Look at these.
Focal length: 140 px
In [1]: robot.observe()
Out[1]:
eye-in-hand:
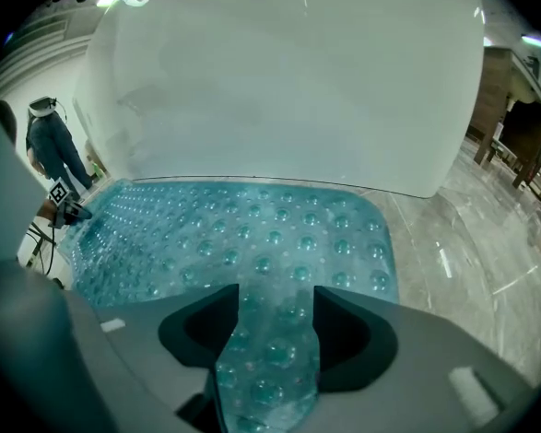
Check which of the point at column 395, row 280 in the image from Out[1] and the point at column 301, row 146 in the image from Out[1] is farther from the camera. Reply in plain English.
The more distant is the point at column 301, row 146 in the image from Out[1].

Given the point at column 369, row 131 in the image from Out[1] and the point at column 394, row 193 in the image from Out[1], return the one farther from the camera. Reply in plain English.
the point at column 394, row 193 in the image from Out[1]

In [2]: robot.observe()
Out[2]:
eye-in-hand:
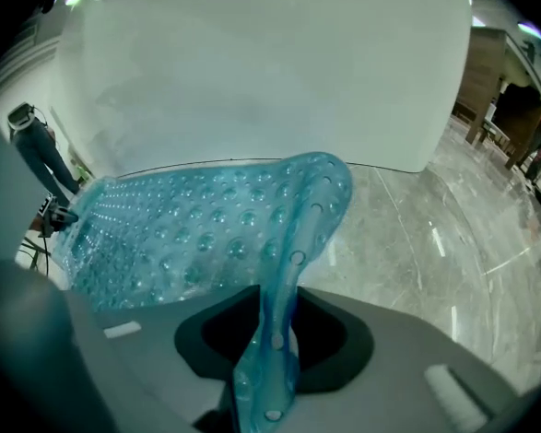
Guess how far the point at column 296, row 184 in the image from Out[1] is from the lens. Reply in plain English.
I'd say 0.265 m.

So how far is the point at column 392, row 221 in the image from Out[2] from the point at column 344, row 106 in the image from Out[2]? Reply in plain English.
About 0.175 m apart.

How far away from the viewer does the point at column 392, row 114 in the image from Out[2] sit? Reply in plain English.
0.138 m.

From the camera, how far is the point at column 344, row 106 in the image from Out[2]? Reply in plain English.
0.154 m from the camera.

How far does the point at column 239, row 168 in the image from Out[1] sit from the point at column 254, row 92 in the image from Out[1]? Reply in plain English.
Somewhere around 0.149 m.

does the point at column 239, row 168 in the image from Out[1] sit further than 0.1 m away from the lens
yes

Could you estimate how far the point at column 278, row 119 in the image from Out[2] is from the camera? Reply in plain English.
The point at column 278, row 119 in the image from Out[2] sits about 0.192 m away.

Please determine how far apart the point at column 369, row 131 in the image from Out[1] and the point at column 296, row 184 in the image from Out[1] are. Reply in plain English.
Best guess: 0.156 m.

